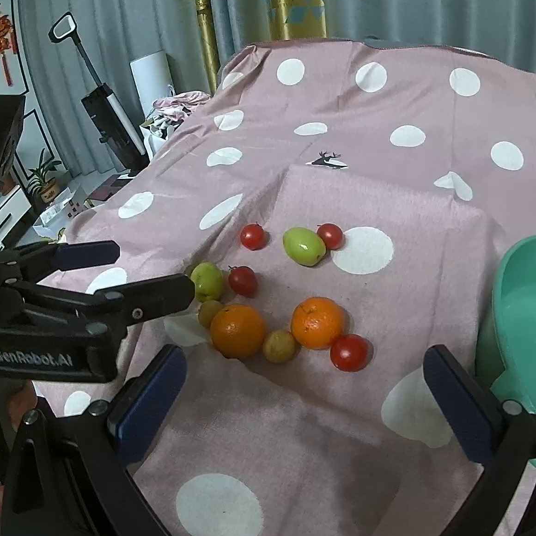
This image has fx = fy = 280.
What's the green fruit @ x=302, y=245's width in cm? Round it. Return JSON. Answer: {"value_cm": 5}
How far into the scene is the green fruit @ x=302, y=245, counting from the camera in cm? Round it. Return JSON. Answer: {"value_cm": 28}
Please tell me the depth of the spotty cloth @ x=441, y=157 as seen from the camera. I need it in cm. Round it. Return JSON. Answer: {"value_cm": 43}
